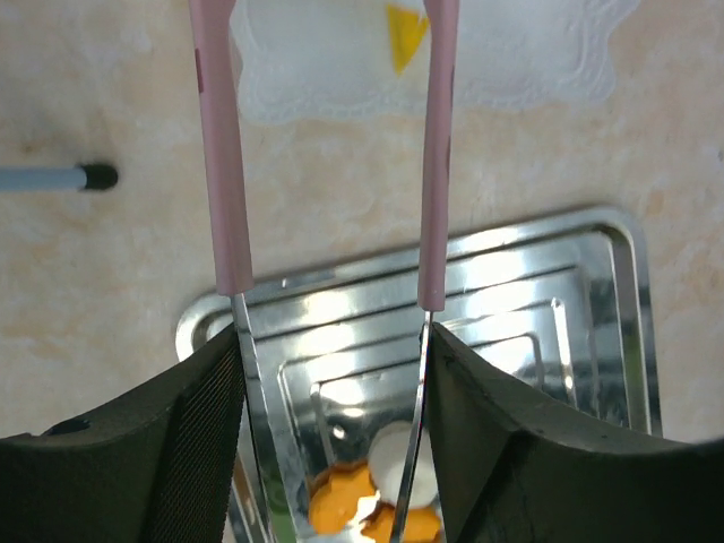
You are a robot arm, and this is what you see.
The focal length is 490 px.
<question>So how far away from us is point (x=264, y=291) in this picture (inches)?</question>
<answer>13.7 inches.</answer>
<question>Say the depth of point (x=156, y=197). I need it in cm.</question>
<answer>33.3 centimeters.</answer>
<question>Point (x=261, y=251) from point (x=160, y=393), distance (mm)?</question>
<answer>265 millimeters.</answer>
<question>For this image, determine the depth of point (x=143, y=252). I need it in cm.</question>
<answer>34.0 centimeters.</answer>
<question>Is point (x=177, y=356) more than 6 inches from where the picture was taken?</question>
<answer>Yep.</answer>
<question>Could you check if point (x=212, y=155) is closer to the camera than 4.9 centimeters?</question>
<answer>Nope.</answer>
